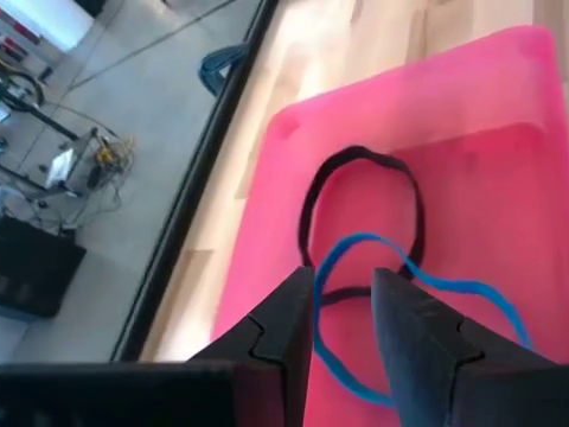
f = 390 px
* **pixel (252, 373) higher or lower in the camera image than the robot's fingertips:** lower
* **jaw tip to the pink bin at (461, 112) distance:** 20.3 cm
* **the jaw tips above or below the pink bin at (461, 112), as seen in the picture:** below
